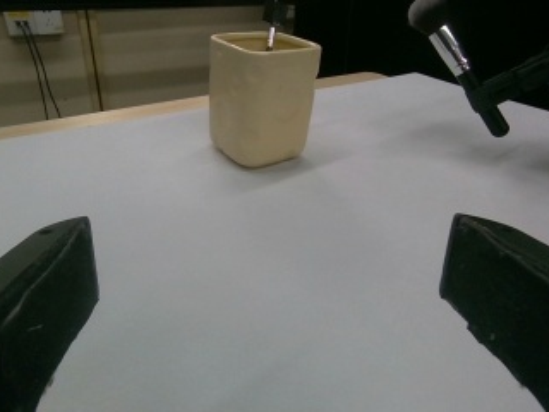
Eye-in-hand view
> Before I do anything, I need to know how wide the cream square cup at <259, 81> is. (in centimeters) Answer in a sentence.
The real-world width of the cream square cup at <259, 81> is close to 9.6 centimeters.
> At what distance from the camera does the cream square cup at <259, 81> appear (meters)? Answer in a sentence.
Looking through the camera, the cream square cup at <259, 81> is about 0.306 meters away.
